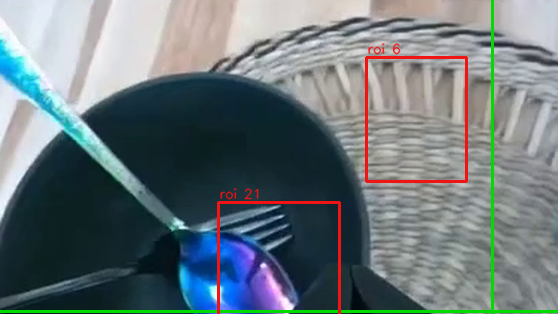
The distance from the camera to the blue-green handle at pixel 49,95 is 210 mm.
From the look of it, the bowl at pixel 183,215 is 244 mm from the camera.
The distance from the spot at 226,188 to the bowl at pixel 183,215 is 25 mm.
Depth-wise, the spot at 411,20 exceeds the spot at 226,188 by 51 mm.
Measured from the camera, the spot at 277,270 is 212 mm away.
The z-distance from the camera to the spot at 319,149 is 197 mm.
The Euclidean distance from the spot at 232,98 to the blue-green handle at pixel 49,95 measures 77 mm.
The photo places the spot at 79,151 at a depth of 216 mm.
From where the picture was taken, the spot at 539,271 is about 223 mm away.
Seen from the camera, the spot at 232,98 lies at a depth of 213 mm.
